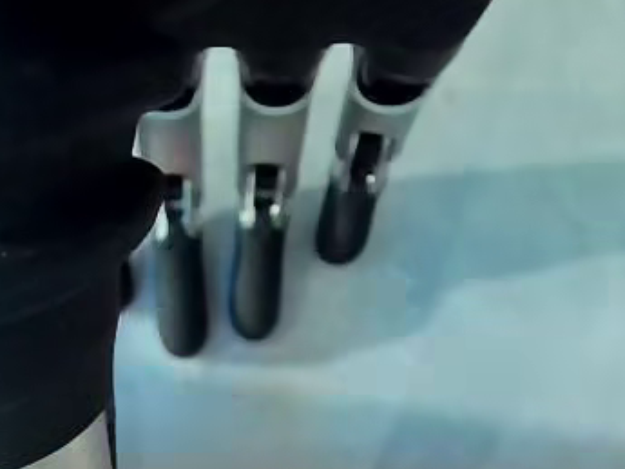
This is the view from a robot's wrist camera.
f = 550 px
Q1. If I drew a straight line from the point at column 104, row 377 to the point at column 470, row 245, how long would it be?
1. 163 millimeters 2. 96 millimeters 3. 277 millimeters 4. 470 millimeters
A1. 2

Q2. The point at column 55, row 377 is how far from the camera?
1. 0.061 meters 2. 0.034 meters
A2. 1

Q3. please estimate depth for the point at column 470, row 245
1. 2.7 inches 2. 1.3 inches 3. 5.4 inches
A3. 3

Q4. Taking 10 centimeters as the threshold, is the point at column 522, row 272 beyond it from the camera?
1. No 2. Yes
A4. 2

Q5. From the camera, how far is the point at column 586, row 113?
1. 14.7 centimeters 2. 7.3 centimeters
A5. 1

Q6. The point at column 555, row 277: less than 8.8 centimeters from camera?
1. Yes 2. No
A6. 2

